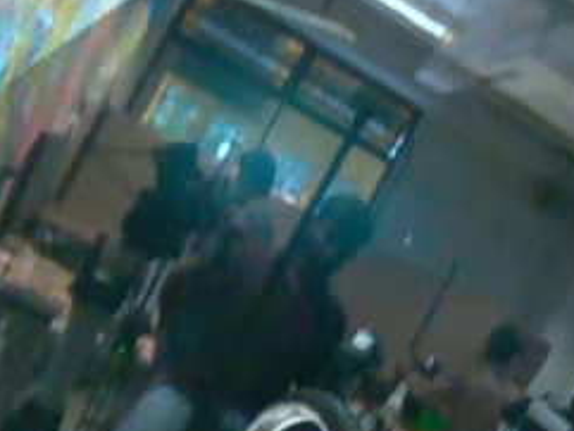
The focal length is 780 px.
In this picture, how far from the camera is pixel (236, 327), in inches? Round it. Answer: 28 inches
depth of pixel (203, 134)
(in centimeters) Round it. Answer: 71 centimeters
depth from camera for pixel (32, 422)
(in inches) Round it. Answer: 26 inches
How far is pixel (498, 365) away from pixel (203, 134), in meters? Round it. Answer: 0.38 meters
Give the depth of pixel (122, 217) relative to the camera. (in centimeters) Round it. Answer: 69 centimeters
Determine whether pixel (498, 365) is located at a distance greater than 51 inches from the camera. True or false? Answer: false
